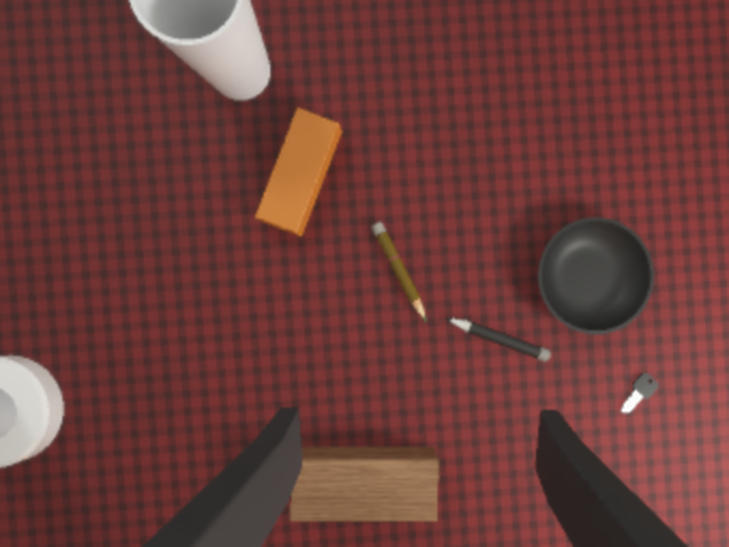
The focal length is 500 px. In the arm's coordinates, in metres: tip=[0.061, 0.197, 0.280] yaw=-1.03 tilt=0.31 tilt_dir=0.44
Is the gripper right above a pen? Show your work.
Pen: at (397, 267)
Where the gripper would land: (409, 361)
Error right in the image ≈ -0.011 m
Error up in the image ≈ 0.080 m
Image right, in the arm's axes = (cos(yaw), sin(yaw)) = (cos(-1.03), sin(-1.03)) = (0.515, -0.857)
Image up, in the arm's axes = (-sin(yaw), cos(yaw)) = (0.857, 0.515)
Move = error right × image right + error up × image up = -0.011 × (0.515, -0.857) + 0.080 × (0.857, 0.515) = (0.063, 0.051) m
Goal = tip + move = (0.061, 0.197) + (0.063, 0.051) = (0.124, 0.248) m
Length of the move = √(0.063² + 0.051²) = 0.081 m
Lined up (within 0.02 m)? 0.081 ≥ 0.02, so no
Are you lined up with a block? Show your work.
Block: at (367, 483)
Where the gripper would land: (409, 361)
Error right in the image ≈ -0.031 m
Error up in the image ≈ -0.093 m
Image right, in the arm's axes = (cos(yaw), sin(yaw)) = (cos(-1.03), sin(-1.03)) = (0.515, -0.857)
Image up, in the arm's axes = (-sin(yaw), cos(yaw)) = (0.857, 0.515)
Move = error right × image right + error up × image up = -0.031 × (0.515, -0.857) + (-0.093) × (0.857, 0.515) = (-0.096, -0.021) m
Goal = tip + move = (0.061, 0.197) + (-0.096, -0.021) = (-0.035, 0.176) m
Length of the move = √((-0.096)² + (-0.021)²) = 0.098 m
Lined up (within 0.02 m)? 0.098 ≥ 0.02, so no
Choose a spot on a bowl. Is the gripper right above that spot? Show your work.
Bowl: at (597, 275)
Where the gripper would land: (409, 361)
Error right in the image ≈ 0.162 m
Error up in the image ≈ 0.076 m
Image right, in the arm's axes = (cos(yaw), sin(yaw)) = (cos(-1.03), sin(-1.03)) = (0.515, -0.857)
Image up, in the arm's axes = (-sin(yaw), cos(yaw)) = (0.857, 0.515)
Move = error right × image right + error up × image up = 0.162 × (0.515, -0.857) + 0.076 × (0.857, 0.515) = (0.149, -0.100) m
Goal = tip + move = (0.061, 0.197) + (0.149, -0.100) = (0.210, 0.097) m
Length of the move = √(0.149² + (-0.100)²) = 0.179 m
Lined up (within 0.02 m)? 0.179 ≥ 0.02, so no
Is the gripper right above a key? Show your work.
Key: at (640, 391)
Where the gripper would land: (409, 361)
Error right in the image ≈ 0.202 m
Error up in the image ≈ -0.025 m
Image right, in the arm's axes = (cos(yaw), sin(yaw)) = (cos(-1.03), sin(-1.03)) = (0.515, -0.857)
Image up, in the arm's axes = (-sin(yaw), cos(yaw)) = (0.857, 0.515)
Move = error right × image right + error up × image up = 0.202 × (0.515, -0.857) + (-0.025) × (0.857, 0.515) = (0.083, -0.186) m
Goal = tip + move = (0.061, 0.197) + (0.083, -0.186) = (0.144, 0.011) m
Length of the move = √(0.083² + (-0.186)²) = 0.204 m
Lined up (within 0.02 m)? 0.204 ≥ 0.02, so no
